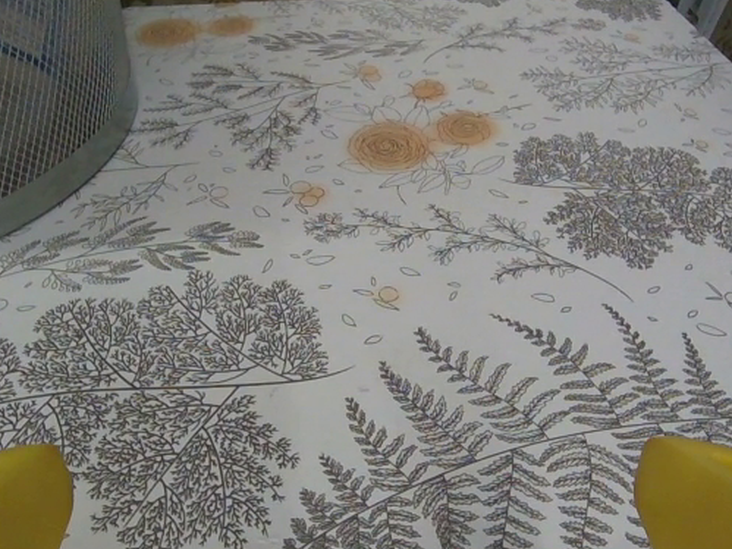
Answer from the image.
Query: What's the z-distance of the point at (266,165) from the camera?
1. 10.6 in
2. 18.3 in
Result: 1
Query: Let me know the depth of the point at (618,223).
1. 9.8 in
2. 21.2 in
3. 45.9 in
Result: 1
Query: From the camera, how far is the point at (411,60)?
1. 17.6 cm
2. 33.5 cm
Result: 2
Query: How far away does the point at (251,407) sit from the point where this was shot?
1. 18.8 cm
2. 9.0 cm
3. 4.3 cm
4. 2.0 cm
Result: 1
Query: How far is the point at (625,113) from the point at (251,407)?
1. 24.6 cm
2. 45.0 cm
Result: 1
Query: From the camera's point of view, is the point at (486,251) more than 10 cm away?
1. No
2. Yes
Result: 2
